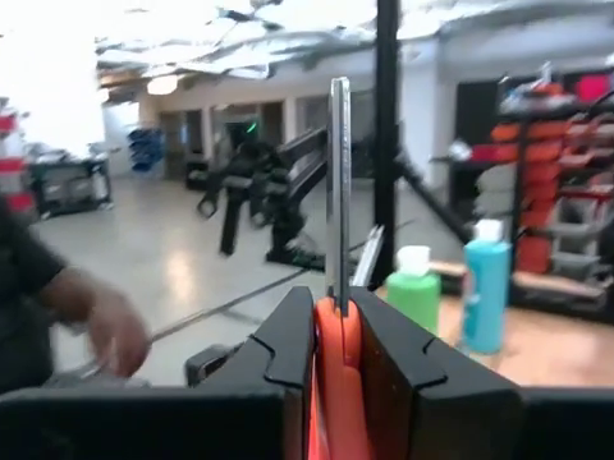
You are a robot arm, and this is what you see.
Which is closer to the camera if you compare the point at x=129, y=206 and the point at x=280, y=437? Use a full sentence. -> Of the point at x=129, y=206 and the point at x=280, y=437, nearest the camera position is the point at x=280, y=437.
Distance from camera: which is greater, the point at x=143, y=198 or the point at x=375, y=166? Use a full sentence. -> In terms of distance to the camera, between the point at x=143, y=198 and the point at x=375, y=166 the larger belongs to the point at x=143, y=198.
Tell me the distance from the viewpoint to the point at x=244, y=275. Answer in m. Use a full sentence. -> In this image, the depth of the point at x=244, y=275 is roughly 3.52 meters.
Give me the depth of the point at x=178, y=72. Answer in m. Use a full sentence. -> In camera coordinates, the point at x=178, y=72 has a depth of 5.23 meters.
